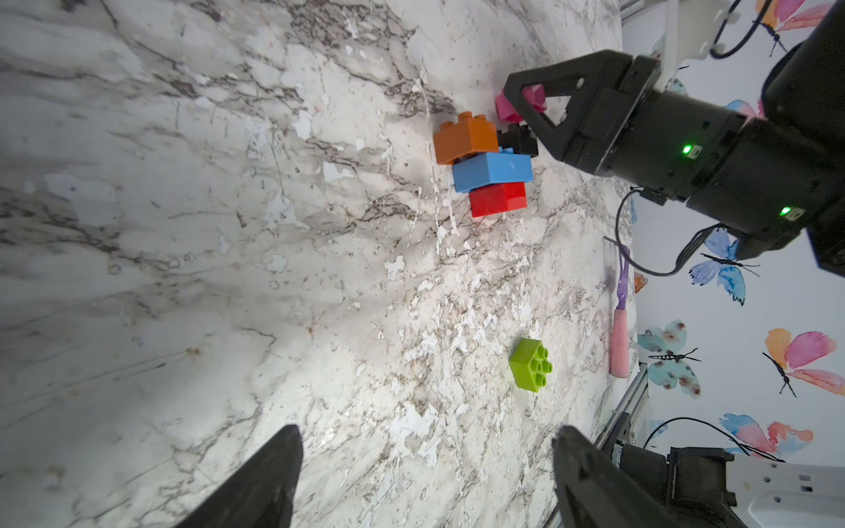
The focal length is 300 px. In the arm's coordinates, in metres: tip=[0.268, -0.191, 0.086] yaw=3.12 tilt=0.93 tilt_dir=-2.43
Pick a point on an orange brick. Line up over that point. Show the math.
Orange brick: pixel (464, 138)
Where the gripper would land: (320, 388)
Offset right in the image ≈ 0.075 m
Offset up in the image ≈ 0.137 m
Image right, in the arm's axes = (cos(yaw), sin(yaw)) = (cos(3.12), sin(3.12)) = (-1.000, 0.022)
Image up, in the arm's axes = (-sin(yaw), cos(yaw)) = (-0.022, -1.000)
Move = offset right · image right + offset up · image up = 0.075 · (-1.000, 0.022) + 0.137 · (-0.022, -1.000) = (-0.078, -0.135) m
New position = tip + move = (0.268, -0.191) + (-0.078, -0.135) = (0.190, -0.326) m
Length of the move = √((-0.078)² + (-0.135)²) = 0.156 m
Lined up before the move (within 0.02 m)? 0.156 ≥ 0.02, so no
